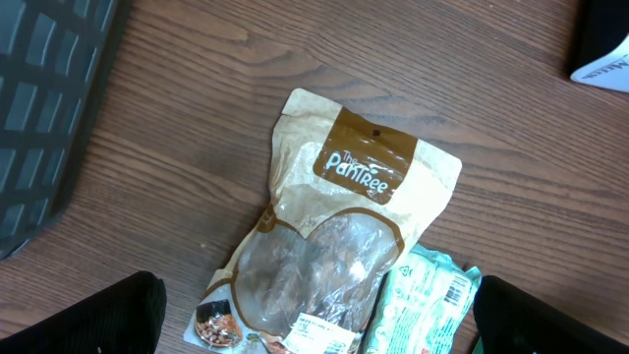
[request] Sorting the Pantree pouch at <361, 180> and the teal packet at <428, 291> by pixel row counted from the top, largest first, which ends up first in the list: the teal packet at <428, 291> or the Pantree pouch at <361, 180>? Format: JSON
[reply] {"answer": "the teal packet"}
[request] Scrolling through this picture from its upper end, which of the teal packet at <428, 291> or the Pantree pouch at <361, 180> do you come across first? Format: JSON
[reply] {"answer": "the Pantree pouch"}
